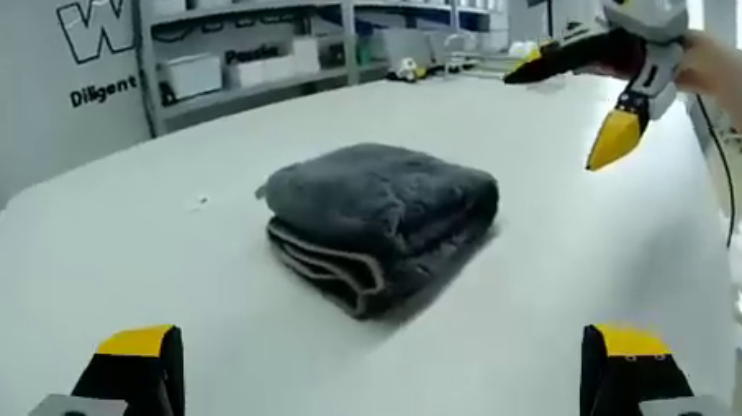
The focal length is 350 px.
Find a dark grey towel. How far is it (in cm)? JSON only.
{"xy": [382, 223], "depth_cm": 23.7}
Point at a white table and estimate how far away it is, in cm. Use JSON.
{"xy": [179, 230], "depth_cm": 38.1}
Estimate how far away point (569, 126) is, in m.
0.68
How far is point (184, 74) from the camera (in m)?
1.95
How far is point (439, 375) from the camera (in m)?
0.19
